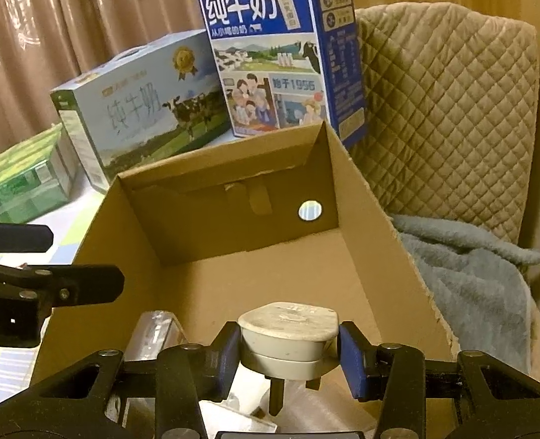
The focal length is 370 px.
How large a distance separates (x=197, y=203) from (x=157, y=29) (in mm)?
1265

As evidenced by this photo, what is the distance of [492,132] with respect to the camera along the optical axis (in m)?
0.59

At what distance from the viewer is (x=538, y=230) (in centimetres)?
71.3

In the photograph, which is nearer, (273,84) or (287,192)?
(287,192)

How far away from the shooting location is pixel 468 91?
566 mm

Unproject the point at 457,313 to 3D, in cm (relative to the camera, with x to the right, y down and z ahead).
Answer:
(30.5, 15.1, 54.2)

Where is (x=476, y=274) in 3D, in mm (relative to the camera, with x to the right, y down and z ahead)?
(370, 96, 592)

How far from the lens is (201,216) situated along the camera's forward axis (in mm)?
383

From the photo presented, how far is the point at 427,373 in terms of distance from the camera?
8.2 cm

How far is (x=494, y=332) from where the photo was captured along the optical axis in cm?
51.5

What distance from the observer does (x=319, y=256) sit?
38.3 centimetres

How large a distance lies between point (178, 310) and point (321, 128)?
22.6 centimetres

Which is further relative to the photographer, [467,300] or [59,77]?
[59,77]

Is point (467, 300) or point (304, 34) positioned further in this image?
point (467, 300)

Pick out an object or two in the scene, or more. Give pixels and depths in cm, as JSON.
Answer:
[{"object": "white plug adapter", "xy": [288, 335], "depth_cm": 12.0}, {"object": "cardboard box", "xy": [390, 245], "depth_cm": 20.8}]

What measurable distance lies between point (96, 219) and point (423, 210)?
60.0cm

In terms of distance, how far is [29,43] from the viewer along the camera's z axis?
1.29 m

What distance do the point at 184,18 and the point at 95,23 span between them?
0.38 m
